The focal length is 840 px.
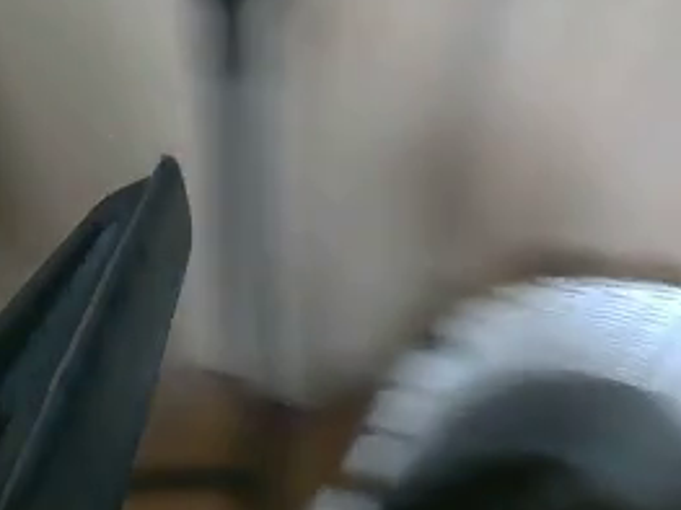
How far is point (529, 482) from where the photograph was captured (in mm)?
915

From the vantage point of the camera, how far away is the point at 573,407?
2.740 ft

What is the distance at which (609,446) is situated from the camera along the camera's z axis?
0.857m

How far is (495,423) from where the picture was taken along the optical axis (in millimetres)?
850

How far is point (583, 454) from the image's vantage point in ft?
2.892

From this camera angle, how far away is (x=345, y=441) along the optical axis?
1.031 metres
